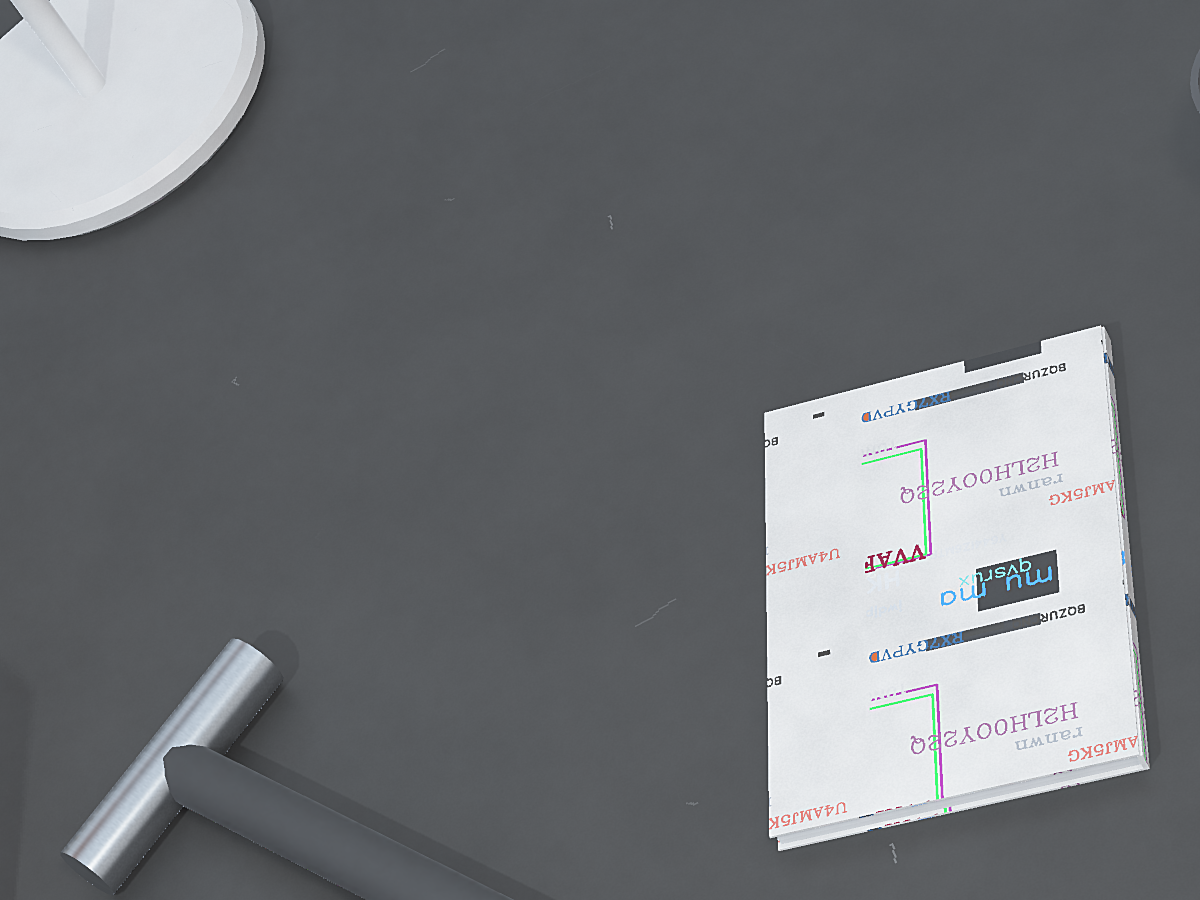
> Depth of the hammer at (245, 801) from the viewer? (in m) Return JSON.
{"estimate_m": 1.48}
> Where along the depth axis is the spot at pixel (980, 787), counting from the camera? (in m) Return JSON.
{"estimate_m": 1.37}
> How far off is the book at (949, 592) from the spot at pixel (203, 802)? (in m) Return JSON.
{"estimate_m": 0.31}
> Checking: how far is the book at (949, 592) from my camera right now? (in m) Return JSON.
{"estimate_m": 1.43}
> Give the 3D distance separating the spot at pixel (401, 36) and the hammer at (245, 801). (in m) Return JSON.
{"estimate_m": 0.44}
